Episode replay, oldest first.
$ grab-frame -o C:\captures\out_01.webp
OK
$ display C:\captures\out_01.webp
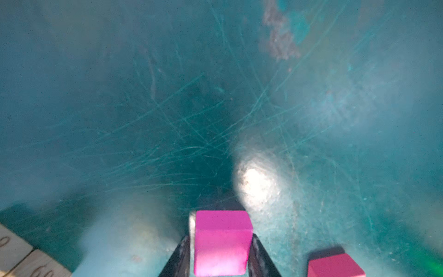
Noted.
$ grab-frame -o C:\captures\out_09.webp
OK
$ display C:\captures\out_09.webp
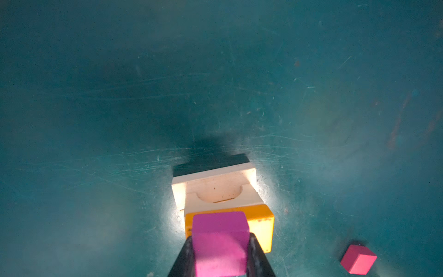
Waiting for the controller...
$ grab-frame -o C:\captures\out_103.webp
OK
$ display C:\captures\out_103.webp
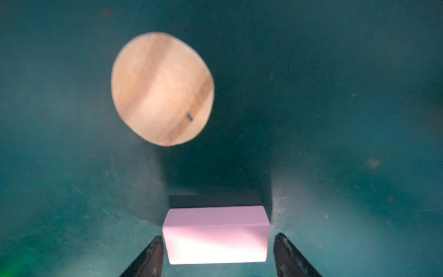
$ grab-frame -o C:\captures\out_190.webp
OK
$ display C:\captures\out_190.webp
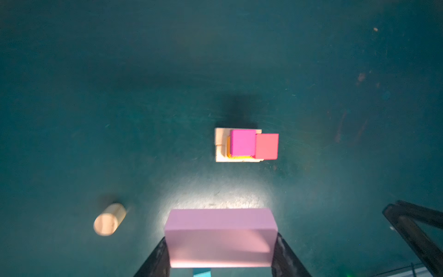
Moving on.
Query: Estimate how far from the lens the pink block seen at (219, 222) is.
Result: 3.4 in
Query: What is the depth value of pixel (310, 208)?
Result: 12.1 in
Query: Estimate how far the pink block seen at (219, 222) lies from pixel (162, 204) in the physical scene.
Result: 7.8 in
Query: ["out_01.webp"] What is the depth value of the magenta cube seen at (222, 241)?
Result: 3.2 in
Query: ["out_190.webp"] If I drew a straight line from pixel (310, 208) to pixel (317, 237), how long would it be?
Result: 2.6 in
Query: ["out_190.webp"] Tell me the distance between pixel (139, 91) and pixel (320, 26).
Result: 11.9 in
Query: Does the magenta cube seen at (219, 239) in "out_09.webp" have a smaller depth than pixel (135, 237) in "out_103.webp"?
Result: yep
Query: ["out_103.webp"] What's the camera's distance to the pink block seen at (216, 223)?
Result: 3.4 in
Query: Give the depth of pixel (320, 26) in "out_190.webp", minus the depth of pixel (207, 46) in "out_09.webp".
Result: 5.3 in
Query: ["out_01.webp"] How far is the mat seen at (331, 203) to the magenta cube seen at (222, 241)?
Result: 2.7 in
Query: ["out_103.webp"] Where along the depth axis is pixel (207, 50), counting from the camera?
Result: 2.6 in
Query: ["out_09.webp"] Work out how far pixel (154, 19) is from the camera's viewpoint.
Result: 4.3 in
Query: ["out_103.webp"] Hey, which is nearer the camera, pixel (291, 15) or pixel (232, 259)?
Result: pixel (291, 15)
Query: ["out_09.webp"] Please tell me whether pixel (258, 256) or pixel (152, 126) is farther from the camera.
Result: pixel (152, 126)
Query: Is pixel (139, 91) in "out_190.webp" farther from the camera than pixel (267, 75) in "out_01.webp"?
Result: yep
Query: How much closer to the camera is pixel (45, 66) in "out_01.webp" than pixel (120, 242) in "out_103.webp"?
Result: 1.9 in
